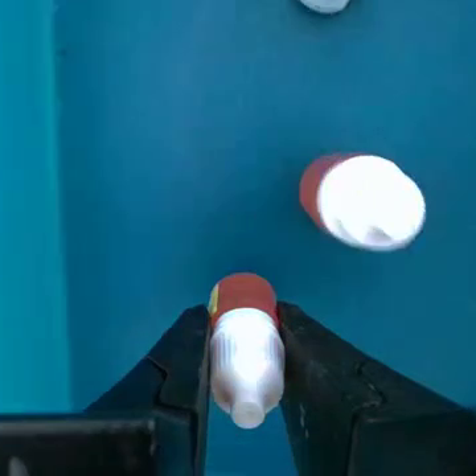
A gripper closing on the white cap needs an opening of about 1.9 cm.
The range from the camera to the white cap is 7.8 cm.
